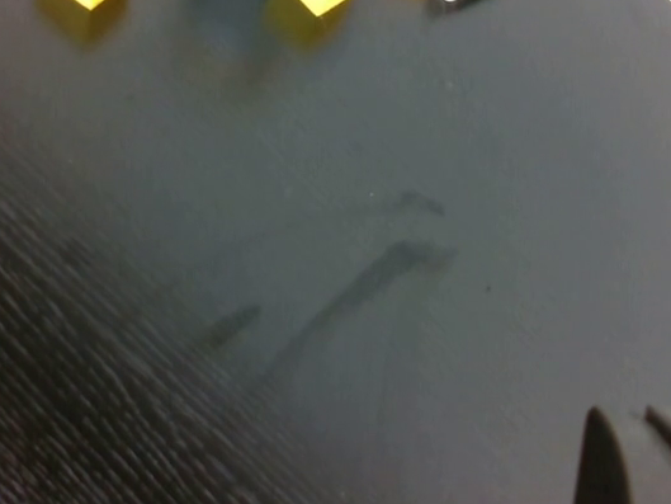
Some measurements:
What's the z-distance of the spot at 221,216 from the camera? 346 mm or so.
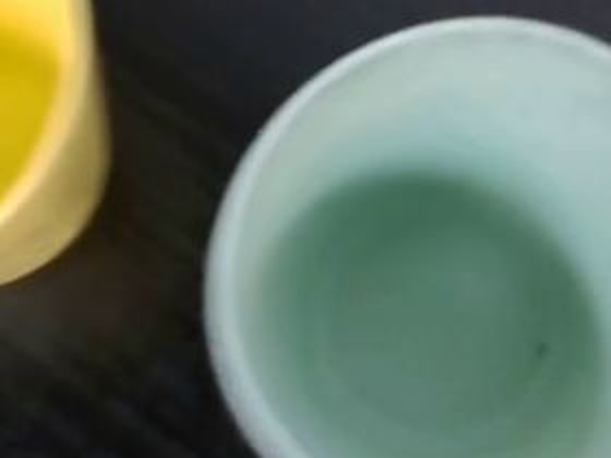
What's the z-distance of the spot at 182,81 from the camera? 287 mm or so.
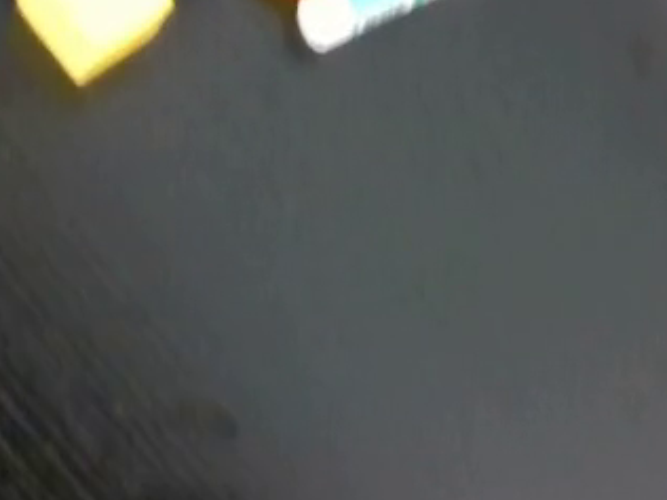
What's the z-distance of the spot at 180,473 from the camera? 439 mm or so.
